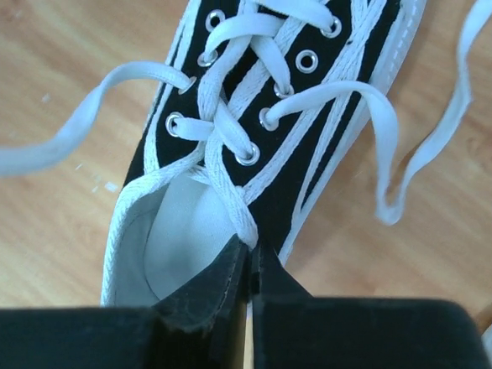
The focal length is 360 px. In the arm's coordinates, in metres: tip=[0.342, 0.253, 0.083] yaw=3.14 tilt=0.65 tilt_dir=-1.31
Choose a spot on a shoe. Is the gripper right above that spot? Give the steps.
Shoe: at (278, 71)
Going straight down, the gripper lands at: (280, 201)
Offset right in the image ≈ 0.011 m
Offset up in the image ≈ 0.067 m
Image right, in the arm's axes = (cos(yaw), sin(yaw)) = (cos(3.14), sin(3.14)) = (-1.000, 0.002)
Image up, in the arm's axes = (-sin(yaw), cos(yaw)) = (-0.002, -1.000)
Move = offset right · image right + offset up · image up = 0.011 · (-1.000, 0.002) + 0.067 · (-0.002, -1.000) = (-0.011, -0.067) m
New position = tip + move = (0.342, 0.253) + (-0.011, -0.067) = (0.331, 0.186) m
Length of the move = √((-0.011)² + (-0.067)²) = 0.068 m
Lined up (within 0.02 m)? 0.068 ≥ 0.02, so no
